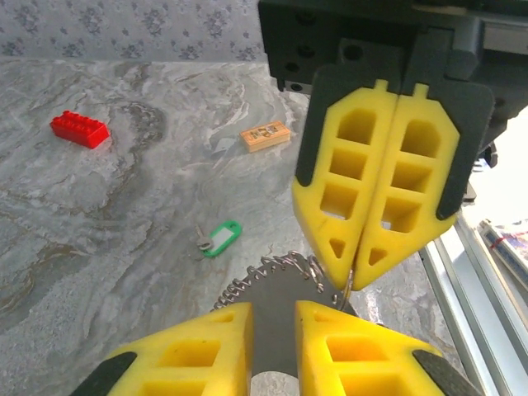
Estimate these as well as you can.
Put a dot at the midpoint of the red block at 85,131 and the green-tagged key at 228,231: is the red block at 85,131 to the dot's left or right? left
Numbering the items starting from the image's right edge, which gets number 1, the green-tagged key at 228,231 or the red block at 85,131? the green-tagged key
Turn the image upside down: which of the green-tagged key at 228,231 or the red block at 85,131 would now appear lower? the red block
